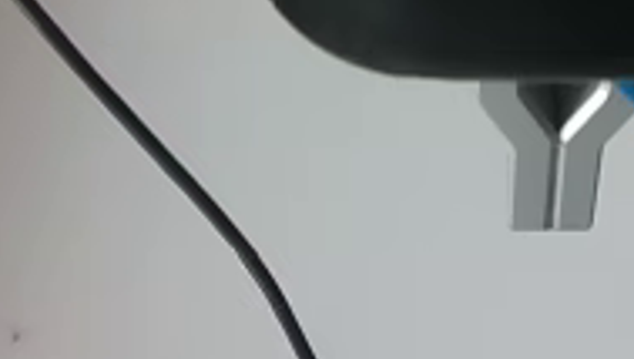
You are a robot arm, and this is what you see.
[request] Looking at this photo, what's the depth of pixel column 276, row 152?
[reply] 16.1 inches.
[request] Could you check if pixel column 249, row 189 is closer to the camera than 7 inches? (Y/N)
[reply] N.
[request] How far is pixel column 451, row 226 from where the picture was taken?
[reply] 14.2 inches.
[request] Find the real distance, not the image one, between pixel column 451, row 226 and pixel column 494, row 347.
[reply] 1.8 inches.
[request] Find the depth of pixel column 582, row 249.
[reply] 13.2 inches.
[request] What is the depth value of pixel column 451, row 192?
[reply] 14.4 inches.
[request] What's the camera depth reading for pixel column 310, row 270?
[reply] 15.1 inches.
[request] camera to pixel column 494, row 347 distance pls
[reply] 13.4 inches.
